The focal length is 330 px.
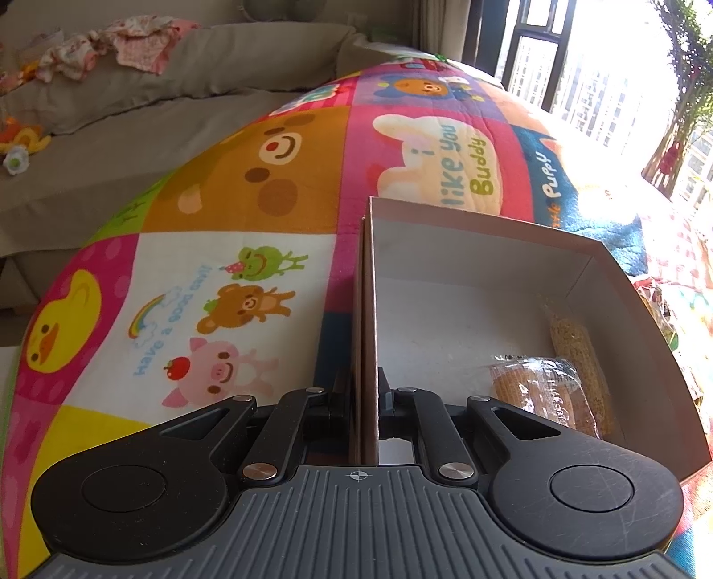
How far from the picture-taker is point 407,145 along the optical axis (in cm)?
31.3

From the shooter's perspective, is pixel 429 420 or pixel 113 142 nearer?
pixel 429 420

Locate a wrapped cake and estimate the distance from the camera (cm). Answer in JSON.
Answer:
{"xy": [542, 392], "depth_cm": 15.4}

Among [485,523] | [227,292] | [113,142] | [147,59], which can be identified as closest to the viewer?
[485,523]

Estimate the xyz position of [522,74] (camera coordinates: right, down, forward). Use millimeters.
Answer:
(1625, -2194, 2489)

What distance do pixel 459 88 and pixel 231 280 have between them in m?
0.421

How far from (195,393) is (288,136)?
269 millimetres

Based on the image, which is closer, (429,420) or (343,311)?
(429,420)

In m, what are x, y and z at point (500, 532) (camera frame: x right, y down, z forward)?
(0.024, 0.040, 0.042)

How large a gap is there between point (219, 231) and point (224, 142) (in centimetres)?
14.6

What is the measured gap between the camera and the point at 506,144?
1.085 ft

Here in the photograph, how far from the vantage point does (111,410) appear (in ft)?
0.524

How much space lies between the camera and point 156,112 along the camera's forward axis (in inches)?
31.18

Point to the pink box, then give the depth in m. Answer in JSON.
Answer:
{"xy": [490, 236], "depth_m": 0.220}

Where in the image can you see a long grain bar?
(577, 356)

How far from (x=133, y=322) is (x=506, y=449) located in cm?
28.3

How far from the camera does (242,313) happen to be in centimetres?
22.3

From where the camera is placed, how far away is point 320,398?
96 mm

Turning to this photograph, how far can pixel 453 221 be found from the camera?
216 millimetres

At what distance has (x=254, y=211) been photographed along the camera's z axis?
0.290 meters
